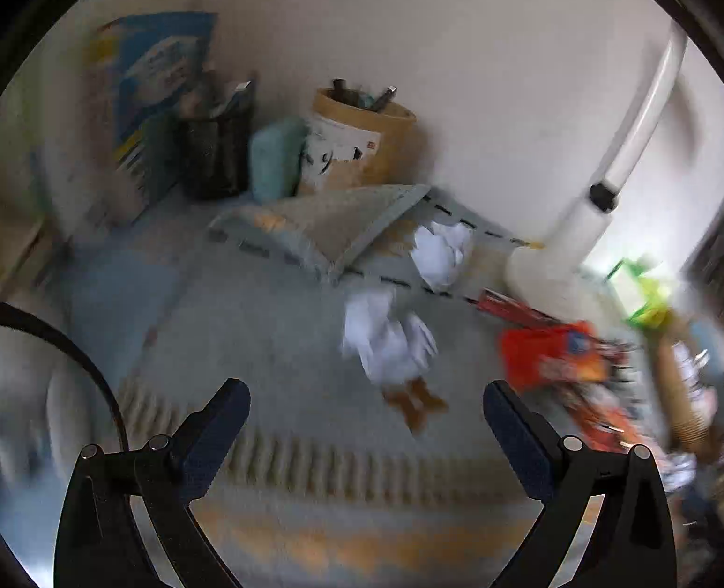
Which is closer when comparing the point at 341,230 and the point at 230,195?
the point at 341,230

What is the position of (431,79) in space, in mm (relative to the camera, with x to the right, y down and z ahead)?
(70, -221, 230)

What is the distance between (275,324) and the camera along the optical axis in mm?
188

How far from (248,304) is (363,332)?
0.091m

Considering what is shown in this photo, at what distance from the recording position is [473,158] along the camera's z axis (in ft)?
0.949

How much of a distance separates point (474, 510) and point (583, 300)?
0.917 ft

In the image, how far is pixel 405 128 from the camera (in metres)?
0.226

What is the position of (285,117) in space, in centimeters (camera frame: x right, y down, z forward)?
(-8.5, -19.6, 27.0)

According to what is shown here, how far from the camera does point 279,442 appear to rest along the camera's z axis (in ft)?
0.452

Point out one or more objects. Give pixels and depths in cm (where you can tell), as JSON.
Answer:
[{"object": "cardboard tub", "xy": [362, 137], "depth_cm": 21.3}, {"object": "black mesh holder", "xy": [217, 151]}]

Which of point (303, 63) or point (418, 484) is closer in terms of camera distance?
point (418, 484)

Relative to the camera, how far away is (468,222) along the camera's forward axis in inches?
13.10

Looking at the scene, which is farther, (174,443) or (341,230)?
(341,230)

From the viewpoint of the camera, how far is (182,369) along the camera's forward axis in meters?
0.149

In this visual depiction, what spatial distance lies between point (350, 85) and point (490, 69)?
5.86 inches

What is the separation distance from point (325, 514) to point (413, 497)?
0.049m

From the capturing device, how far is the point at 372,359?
0.522 ft

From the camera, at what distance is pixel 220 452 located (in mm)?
74
